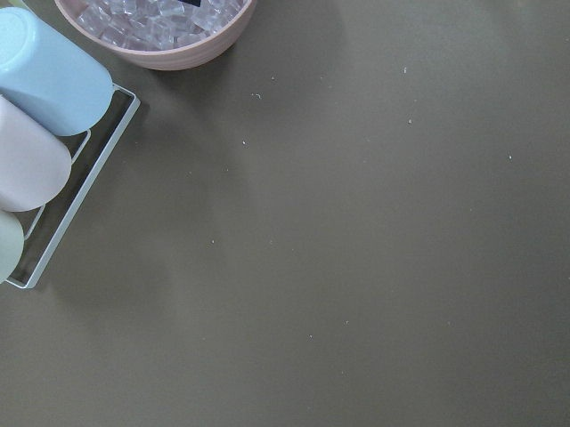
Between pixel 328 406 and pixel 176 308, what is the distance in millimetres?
177

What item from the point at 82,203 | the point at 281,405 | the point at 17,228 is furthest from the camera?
the point at 82,203

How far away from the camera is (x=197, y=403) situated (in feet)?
1.319

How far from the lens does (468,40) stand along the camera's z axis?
45.6cm

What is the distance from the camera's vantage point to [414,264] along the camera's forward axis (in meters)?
0.424

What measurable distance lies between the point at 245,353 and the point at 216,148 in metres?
0.213

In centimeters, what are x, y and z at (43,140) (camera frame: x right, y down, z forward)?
(-18.6, -5.8, 31.7)

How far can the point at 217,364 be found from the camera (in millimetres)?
408

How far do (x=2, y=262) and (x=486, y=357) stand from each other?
0.447m

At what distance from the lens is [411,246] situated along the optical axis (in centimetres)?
42.6

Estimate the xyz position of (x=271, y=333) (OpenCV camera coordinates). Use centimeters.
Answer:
(-1.4, 11.7, 41.3)

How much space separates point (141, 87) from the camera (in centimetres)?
44.6

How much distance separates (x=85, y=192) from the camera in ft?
1.406

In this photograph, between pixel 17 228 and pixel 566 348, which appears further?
pixel 566 348

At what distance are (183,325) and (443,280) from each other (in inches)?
10.51

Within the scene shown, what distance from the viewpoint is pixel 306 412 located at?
1.318 ft

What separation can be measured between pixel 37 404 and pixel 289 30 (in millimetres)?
462

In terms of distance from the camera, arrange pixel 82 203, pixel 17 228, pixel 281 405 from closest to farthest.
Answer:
pixel 17 228 → pixel 281 405 → pixel 82 203

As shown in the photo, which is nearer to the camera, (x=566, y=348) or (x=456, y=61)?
(x=566, y=348)

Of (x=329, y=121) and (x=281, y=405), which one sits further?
(x=329, y=121)

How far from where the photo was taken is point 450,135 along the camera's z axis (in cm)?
44.2

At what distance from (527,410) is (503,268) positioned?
0.459 feet

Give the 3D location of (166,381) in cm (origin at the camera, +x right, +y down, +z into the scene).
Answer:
(-11.6, 16.2, 40.5)
